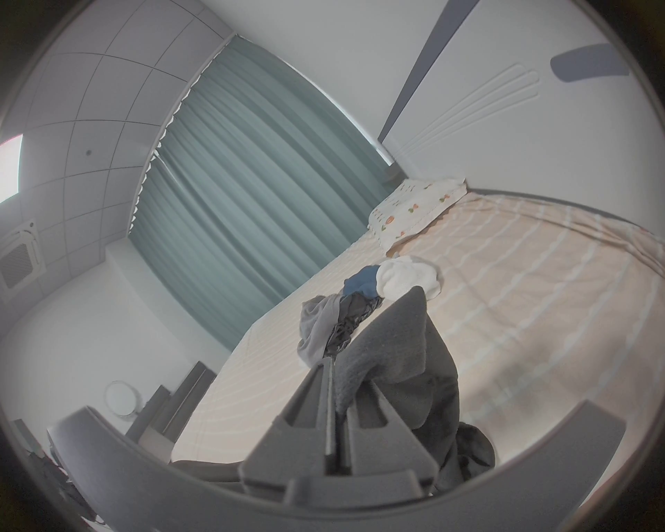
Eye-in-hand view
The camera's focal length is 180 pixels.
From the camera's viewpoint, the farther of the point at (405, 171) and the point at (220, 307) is the point at (220, 307).
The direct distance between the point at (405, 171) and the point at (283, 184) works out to 1.05 meters.
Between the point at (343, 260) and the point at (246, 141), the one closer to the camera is the point at (343, 260).
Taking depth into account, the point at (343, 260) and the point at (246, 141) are 1.45 meters apart.
